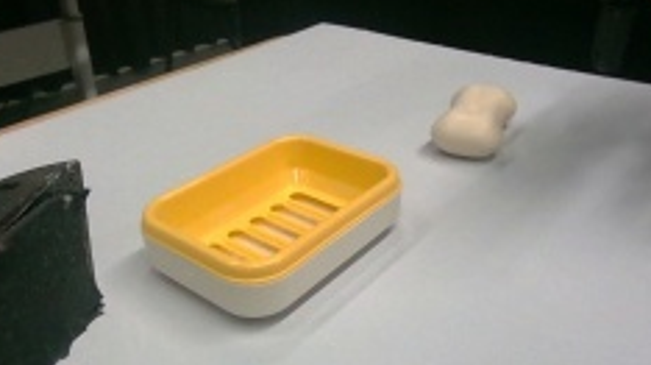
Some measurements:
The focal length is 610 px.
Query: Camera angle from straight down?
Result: 62 degrees
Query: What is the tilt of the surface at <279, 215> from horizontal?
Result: 0 degrees
